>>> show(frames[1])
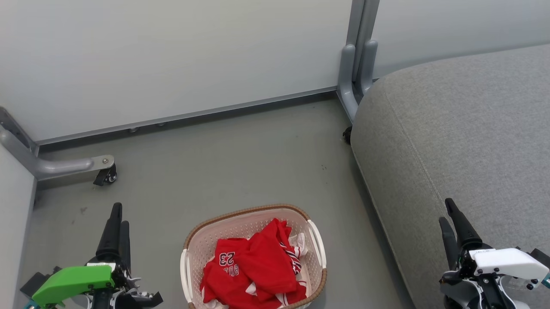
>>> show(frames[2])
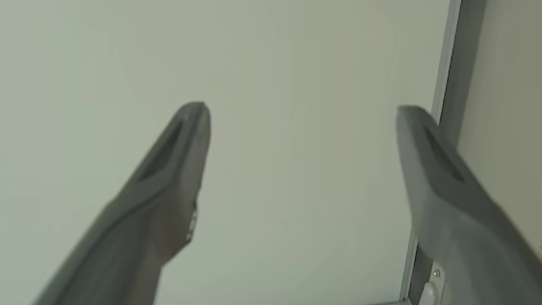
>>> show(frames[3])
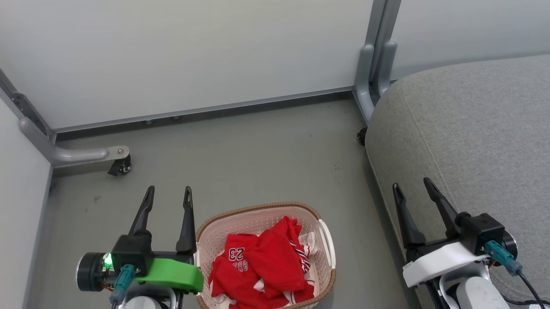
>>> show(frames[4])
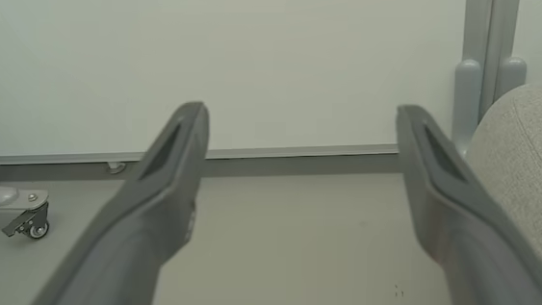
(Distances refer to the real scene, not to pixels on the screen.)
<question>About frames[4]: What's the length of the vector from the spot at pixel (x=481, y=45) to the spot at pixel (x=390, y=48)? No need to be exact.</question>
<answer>14 centimeters</answer>
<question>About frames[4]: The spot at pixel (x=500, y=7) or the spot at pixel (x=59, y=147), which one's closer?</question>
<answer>the spot at pixel (x=500, y=7)</answer>
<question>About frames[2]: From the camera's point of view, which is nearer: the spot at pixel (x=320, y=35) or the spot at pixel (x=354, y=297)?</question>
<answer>the spot at pixel (x=320, y=35)</answer>
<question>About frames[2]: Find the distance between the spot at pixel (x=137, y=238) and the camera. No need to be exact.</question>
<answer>8 centimeters</answer>
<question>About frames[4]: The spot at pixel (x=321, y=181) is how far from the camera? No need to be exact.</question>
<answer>89 centimeters</answer>
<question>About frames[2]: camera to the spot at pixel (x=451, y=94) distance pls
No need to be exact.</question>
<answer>92 centimeters</answer>
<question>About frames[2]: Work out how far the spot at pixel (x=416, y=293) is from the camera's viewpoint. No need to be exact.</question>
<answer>112 centimeters</answer>
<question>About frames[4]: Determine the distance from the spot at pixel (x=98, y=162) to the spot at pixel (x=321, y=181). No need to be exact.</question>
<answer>43 centimeters</answer>
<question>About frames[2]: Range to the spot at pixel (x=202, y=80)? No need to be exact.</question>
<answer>78 centimeters</answer>
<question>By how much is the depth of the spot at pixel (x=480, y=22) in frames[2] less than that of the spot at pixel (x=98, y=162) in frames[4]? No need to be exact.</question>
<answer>14 centimeters</answer>
